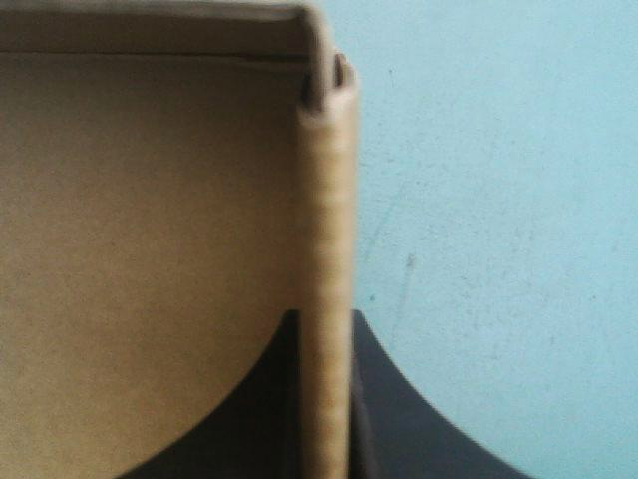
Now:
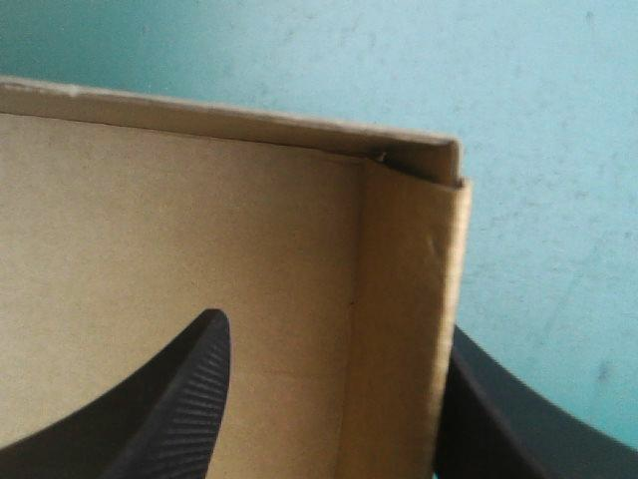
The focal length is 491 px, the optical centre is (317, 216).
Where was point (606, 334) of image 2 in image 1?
[409, 236]
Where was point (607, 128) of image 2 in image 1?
[401, 125]
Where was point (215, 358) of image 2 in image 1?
on the gripper
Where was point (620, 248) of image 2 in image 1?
[413, 188]
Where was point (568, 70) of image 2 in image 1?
[379, 97]
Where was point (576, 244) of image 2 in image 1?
[389, 185]
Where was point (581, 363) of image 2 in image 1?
[396, 253]
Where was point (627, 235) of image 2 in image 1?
[416, 181]
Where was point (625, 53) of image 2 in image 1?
[408, 90]
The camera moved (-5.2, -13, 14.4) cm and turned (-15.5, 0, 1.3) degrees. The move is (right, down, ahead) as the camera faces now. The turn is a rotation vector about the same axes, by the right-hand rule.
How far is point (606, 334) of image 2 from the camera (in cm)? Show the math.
Match in image 1: (409, 236)
Lens distortion: small
Corrected for the turn = (409, 236) rotated by (15.5, 0, -1.3) degrees = (410, 99)
Parallax in y = 99 − 334 = -235 px
Pixels from centre = 99 − 216 = -117 px
Depth = (focal length × move down − pixels from centre × move ahead) / parallax = (491 × (-13) − (-117) × 14.4) / (-235) = (-6383 − (-1684.8)) / (-235) = -4698.2 / (-235) = 20.0 cm
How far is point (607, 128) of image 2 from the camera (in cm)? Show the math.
Match in image 1: (401, 125)
Lens distortion: small
Corrected for the turn = (401, 125) rotated by (15.5, 0, -1.3) degrees = (405, -26)
Parallax in x = 405 − 607 = -202 px
Pixels from centre = 405 − 317 = 88 px
Depth = (focal length × move right − pixels from centre × move ahead) / parallax = (491 × (-5.2) − 88 × 14.4) / (-202) = (-2553.2 − 1267.2) / (-202) = -3820.4 / (-202) = 18.9 cm
